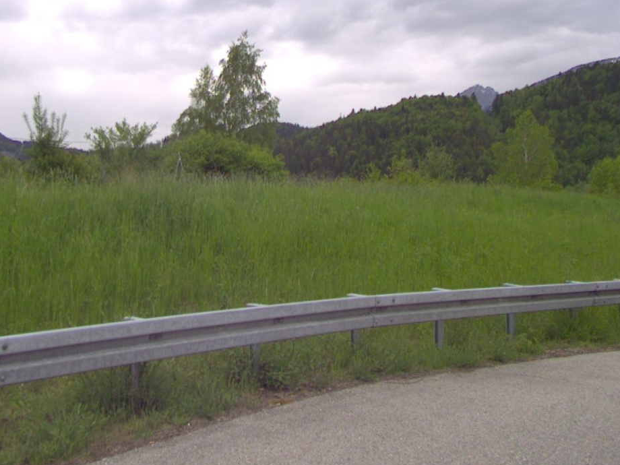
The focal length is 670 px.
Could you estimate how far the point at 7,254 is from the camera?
290 inches

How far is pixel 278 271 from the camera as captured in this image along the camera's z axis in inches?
380

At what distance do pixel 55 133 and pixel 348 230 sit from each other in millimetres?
7949

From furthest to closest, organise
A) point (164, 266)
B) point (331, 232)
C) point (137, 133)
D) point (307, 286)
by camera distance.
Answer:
point (137, 133), point (331, 232), point (307, 286), point (164, 266)

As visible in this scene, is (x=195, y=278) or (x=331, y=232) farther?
(x=331, y=232)

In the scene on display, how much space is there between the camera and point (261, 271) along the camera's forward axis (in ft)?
30.3

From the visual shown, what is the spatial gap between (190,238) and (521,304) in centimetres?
435

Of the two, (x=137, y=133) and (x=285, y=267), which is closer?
(x=285, y=267)

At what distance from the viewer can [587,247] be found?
16.2m

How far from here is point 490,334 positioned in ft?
28.9

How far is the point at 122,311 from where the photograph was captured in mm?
7409

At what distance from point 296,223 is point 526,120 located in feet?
187

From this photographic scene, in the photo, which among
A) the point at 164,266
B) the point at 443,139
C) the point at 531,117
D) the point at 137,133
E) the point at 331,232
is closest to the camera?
the point at 164,266

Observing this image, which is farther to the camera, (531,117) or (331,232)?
(531,117)

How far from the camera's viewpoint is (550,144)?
63690 mm

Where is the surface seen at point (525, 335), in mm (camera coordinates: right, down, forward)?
(2421, 1146, 8472)

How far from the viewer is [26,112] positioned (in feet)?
49.9

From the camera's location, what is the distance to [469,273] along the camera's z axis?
11.7 metres

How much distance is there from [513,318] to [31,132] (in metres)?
11.5

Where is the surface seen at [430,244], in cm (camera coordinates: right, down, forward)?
(207, 21, 1262)

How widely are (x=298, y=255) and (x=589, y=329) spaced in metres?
3.93

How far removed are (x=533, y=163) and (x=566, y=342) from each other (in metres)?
57.1

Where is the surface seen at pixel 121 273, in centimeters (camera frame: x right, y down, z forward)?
(-226, 49, 785)
